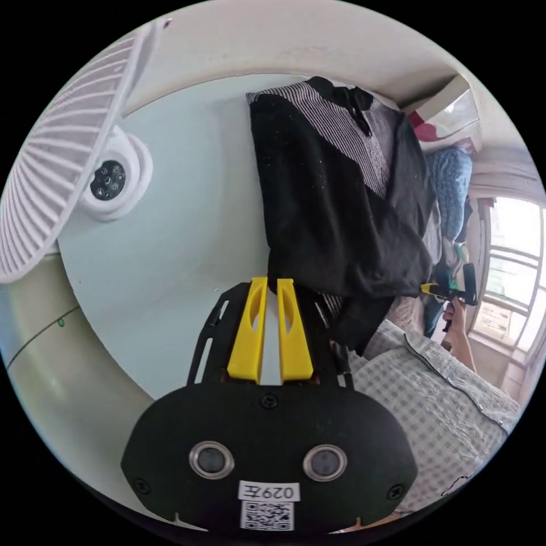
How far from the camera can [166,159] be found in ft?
0.457

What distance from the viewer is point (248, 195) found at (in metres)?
0.188

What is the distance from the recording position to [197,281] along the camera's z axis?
0.640 ft

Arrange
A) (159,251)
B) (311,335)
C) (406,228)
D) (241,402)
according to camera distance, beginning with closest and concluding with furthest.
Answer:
(241,402), (311,335), (159,251), (406,228)

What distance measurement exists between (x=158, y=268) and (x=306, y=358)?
205 mm

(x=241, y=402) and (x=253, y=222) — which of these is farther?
(x=253, y=222)

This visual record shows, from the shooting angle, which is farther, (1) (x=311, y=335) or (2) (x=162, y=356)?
(2) (x=162, y=356)

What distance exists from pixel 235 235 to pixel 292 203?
8.5 centimetres

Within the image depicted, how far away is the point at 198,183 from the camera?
0.165 meters

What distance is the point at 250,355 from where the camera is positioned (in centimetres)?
6.6

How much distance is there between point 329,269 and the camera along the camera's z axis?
0.715 feet

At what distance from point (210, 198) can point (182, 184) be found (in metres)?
0.042

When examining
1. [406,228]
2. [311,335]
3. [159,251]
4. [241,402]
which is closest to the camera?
[241,402]

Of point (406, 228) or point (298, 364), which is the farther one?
point (406, 228)

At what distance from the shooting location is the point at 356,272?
23.4 centimetres

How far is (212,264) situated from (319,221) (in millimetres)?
151

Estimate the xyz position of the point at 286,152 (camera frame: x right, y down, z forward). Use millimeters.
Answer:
(12, -165, 174)

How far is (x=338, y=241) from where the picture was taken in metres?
0.214

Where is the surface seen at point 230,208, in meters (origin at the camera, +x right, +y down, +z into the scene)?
(-0.059, -0.087, 0.186)

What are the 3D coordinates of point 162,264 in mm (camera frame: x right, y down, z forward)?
(-148, -16, 176)

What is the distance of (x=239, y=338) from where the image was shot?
0.242 ft

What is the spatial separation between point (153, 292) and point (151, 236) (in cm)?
7.4

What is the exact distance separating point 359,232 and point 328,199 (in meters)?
0.072
